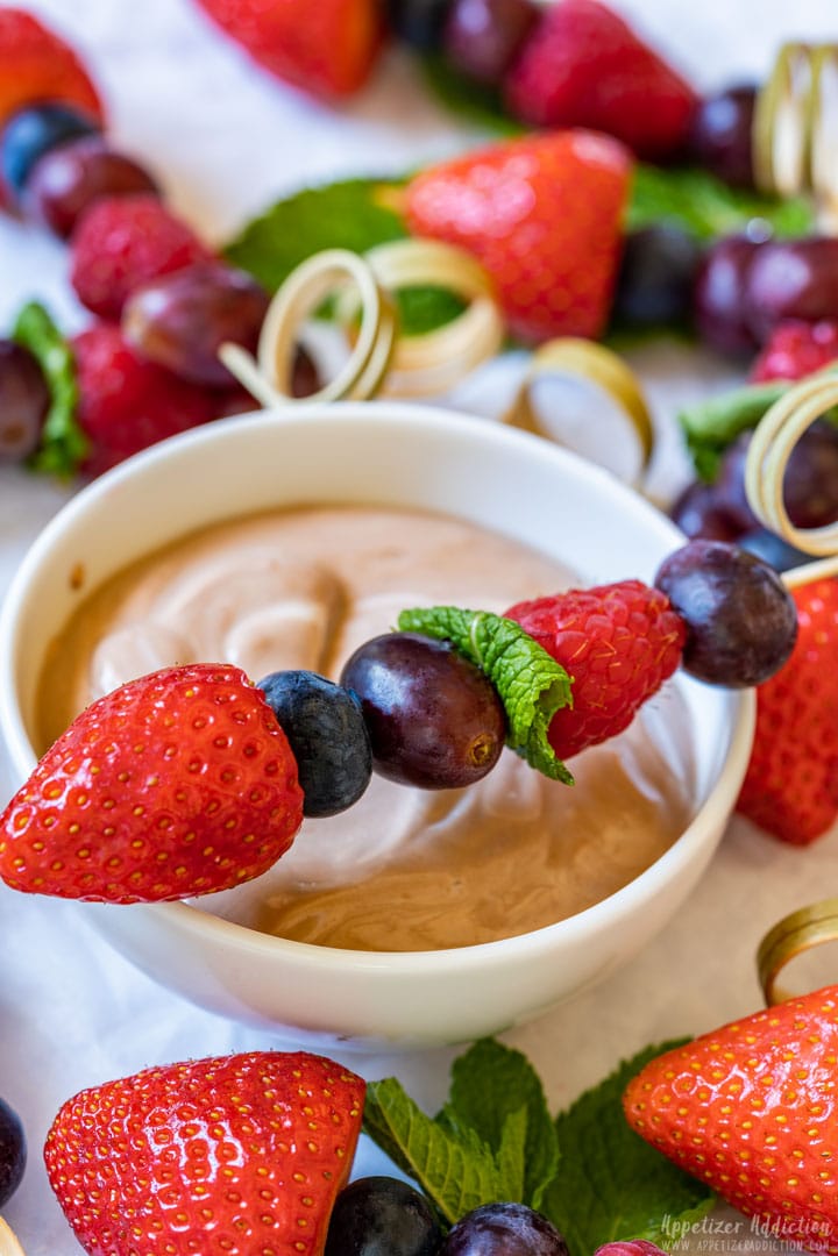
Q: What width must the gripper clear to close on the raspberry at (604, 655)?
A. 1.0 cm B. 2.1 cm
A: B
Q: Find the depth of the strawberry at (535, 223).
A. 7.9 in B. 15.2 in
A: B
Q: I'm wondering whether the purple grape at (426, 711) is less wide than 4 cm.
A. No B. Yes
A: B
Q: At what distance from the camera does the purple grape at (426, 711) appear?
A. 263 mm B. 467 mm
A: A
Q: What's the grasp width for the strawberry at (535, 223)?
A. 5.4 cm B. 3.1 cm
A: B
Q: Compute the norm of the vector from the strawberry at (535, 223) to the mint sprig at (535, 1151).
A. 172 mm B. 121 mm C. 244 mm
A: A
